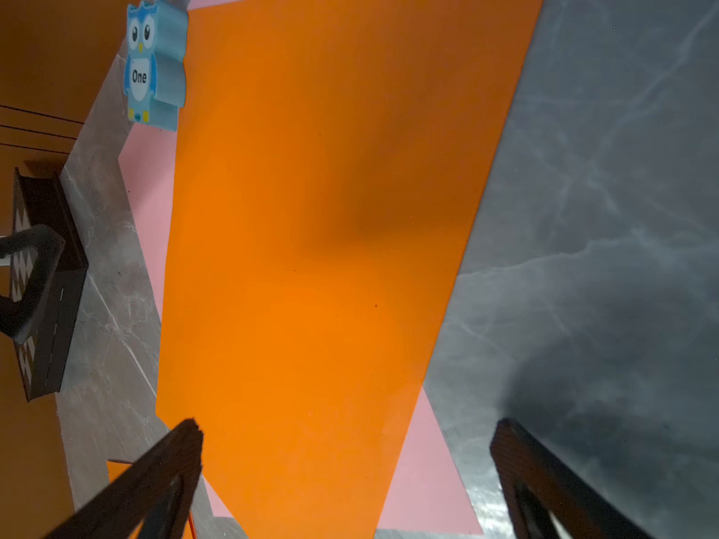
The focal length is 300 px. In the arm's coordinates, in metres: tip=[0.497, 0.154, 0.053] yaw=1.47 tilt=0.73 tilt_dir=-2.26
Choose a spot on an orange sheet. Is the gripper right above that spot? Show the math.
Orange sheet: at (343, 115)
Spot straight below the gripper: (405, 386)
Offset right in the picture ~ -0.032 m
Offset up in the picture ~ 0.108 m
Picture right, in the arm's axes = (cos(yaw), sin(yaw)) = (cos(1.47), sin(1.47)) = (0.101, 0.995)
Picture up, in the arm's axes = (-sin(yaw), cos(yaw)) = (-0.995, 0.101)
Move = offset right * picture right + offset up * picture up = -0.032 * (0.101, 0.995) + 0.108 * (-0.995, 0.101) = (-0.111, -0.021) m
Target = tip + move = (0.497, 0.154) + (-0.111, -0.021) = (0.386, 0.133) m
Distance to move = sqrt((-0.111)**2 + (-0.021)**2) = 0.113 m
Lined up (within 0.02 m)? 0.113 >= 0.02, so no
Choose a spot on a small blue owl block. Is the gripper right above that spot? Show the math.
Small blue owl block: at (157, 23)
Spot straight below the gripper: (405, 386)
Offset right in the picture ~ -0.162 m
Offset up in the picture ~ 0.182 m
Picture right, in the arm's axes = (cos(yaw), sin(yaw)) = (cos(1.47), sin(1.47)) = (0.101, 0.995)
Picture up, in the arm's axes = (-sin(yaw), cos(yaw)) = (-0.995, 0.101)
Move = offset right * picture right + offset up * picture up = -0.162 * (0.101, 0.995) + 0.182 * (-0.995, 0.101) = (-0.197, -0.143) m
Target = tip + move = (0.497, 0.154) + (-0.197, -0.143) = (0.300, 0.011) m
Distance to move = sqrt((-0.197)**2 + (-0.143)**2) = 0.243 m
Lined up (within 0.02 m)? 0.243 >= 0.02, so no
